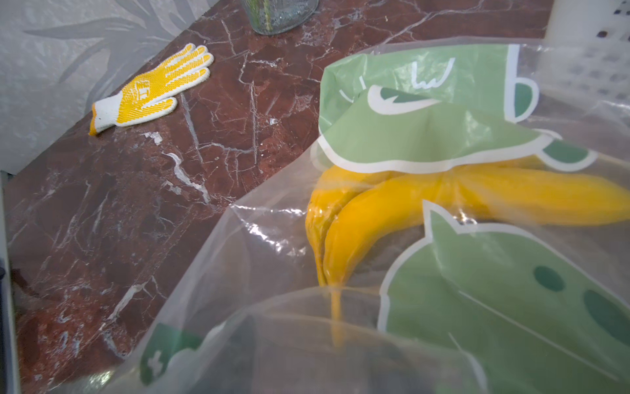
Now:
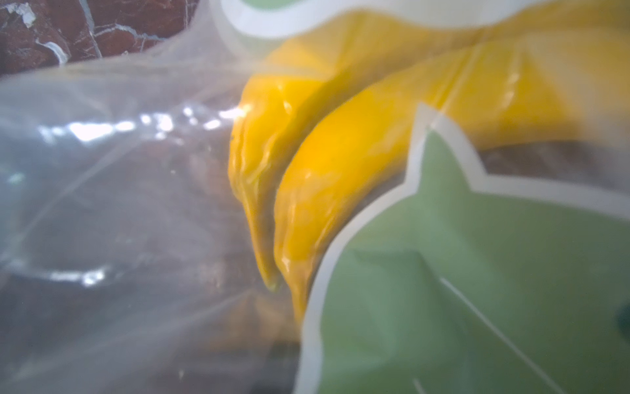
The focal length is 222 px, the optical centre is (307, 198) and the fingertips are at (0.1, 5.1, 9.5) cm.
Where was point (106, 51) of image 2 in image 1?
[205, 157]
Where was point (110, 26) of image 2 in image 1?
[208, 143]
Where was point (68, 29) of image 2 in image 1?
[182, 145]
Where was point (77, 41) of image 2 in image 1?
[188, 152]
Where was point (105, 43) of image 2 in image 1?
[205, 153]
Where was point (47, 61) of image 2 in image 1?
[168, 163]
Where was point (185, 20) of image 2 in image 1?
[253, 140]
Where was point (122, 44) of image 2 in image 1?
[215, 153]
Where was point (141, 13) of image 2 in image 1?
[227, 136]
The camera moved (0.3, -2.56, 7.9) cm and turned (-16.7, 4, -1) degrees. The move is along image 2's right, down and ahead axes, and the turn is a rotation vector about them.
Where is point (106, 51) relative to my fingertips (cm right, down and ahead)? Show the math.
In image 1: (205, 157)
Lens distortion: small
Without the rotation = (205, 157) rotated by (16.7, -4, 1) degrees = (174, 79)
Parallax in x = 174 - 106 = 68 px
Pixels from centre = 174 - 307 = -133 px
Depth = (focal length * move right - pixels from centre * move ahead) / parallax = (222 * 0.3 - (-133) * 7.9) / 68 = (66.6 - (-1050.7)) / 68 = 1117.3 / 68 = 16.4 cm
Right of the camera: about -15.0 cm
Down from the camera: about -10.2 cm
From the fingertips = (right, down, depth) - fingertips = (-15.0, -10.2, 16.4) - (0.1, 5.1, 9.5) = (-15.1, -15.3, 6.9) cm
Between the fingers? no
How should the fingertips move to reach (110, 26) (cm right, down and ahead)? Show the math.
In image 1: (208, 143)
Lens distortion: small
Without the rotation = (208, 143) rotated by (16.7, -4, 1) degrees = (176, 60)
Parallax in x = 176 - 110 = 66 px
Pixels from centre = 176 - 307 = -131 px
Depth = (focal length * move right - pixels from centre * move ahead) / parallax = (222 * 0.3 - (-131) * 7.9) / 66 = (66.6 - (-1034.9)) / 66 = 1101.5 / 66 = 16.7 cm
Right of the camera: about -14.9 cm
Down from the camera: about -12.1 cm
From the fingertips = (right, down, depth) - fingertips = (-14.9, -12.1, 16.7) - (0.1, 5.1, 9.5) = (-15.0, -17.2, 7.2) cm
Between the fingers? no
